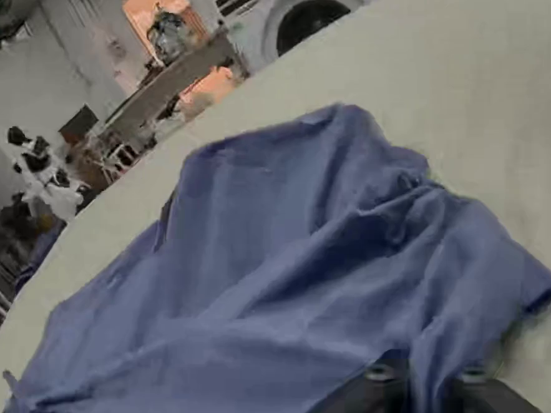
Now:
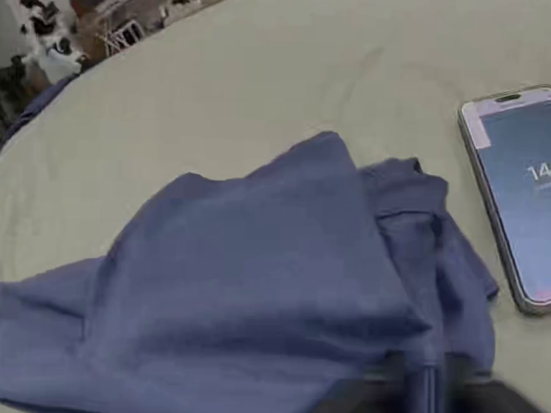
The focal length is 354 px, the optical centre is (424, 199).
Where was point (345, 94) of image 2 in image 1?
hidden
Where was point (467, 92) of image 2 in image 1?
out of view
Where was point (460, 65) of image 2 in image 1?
out of view
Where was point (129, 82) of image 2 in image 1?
[114, 235]
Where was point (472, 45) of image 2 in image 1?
out of view
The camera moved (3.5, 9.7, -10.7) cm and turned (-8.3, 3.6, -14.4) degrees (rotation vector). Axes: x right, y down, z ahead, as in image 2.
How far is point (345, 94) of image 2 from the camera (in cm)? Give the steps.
In image 1: hidden, so can't triangulate
Estimated depth ≈ 29.5 cm
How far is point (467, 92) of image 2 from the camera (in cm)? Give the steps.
In image 1: out of view, so can't triangulate
Estimated depth ≈ 26.5 cm
